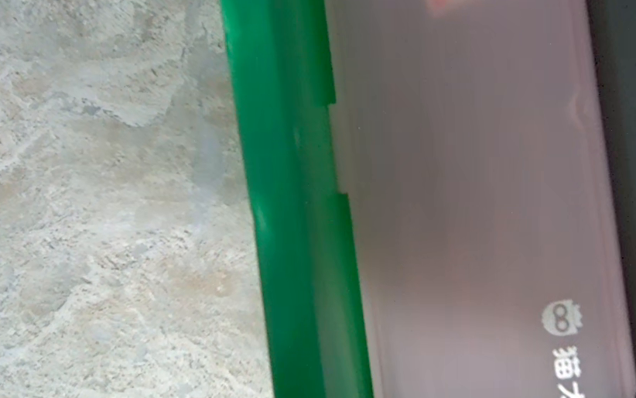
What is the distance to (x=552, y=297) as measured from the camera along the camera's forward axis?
0.446ft

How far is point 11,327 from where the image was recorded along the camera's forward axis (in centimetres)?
19.7

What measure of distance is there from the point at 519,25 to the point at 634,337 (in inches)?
3.40

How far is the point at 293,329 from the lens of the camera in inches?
4.30

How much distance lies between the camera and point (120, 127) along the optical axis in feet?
0.618

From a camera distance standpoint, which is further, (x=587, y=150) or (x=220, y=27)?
(x=220, y=27)

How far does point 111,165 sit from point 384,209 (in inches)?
3.93

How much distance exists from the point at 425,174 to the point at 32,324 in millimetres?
145

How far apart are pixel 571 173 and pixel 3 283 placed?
0.190 meters

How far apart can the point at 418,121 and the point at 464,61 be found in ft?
0.067

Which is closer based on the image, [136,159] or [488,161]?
[488,161]

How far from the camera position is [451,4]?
0.457ft

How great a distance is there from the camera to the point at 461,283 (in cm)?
14.1

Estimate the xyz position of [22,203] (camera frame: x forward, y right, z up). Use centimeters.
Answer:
(19.6, -10.0, -0.1)

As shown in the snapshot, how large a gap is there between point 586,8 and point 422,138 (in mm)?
57

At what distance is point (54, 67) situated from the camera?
0.633 ft

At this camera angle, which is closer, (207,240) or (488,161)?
(488,161)

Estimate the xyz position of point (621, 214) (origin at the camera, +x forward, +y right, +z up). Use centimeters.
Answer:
(13.3, 8.4, -0.4)

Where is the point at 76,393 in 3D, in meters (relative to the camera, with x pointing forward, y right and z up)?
(0.193, -0.080, -0.061)

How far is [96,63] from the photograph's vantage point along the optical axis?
7.47 inches

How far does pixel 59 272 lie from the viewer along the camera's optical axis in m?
0.194
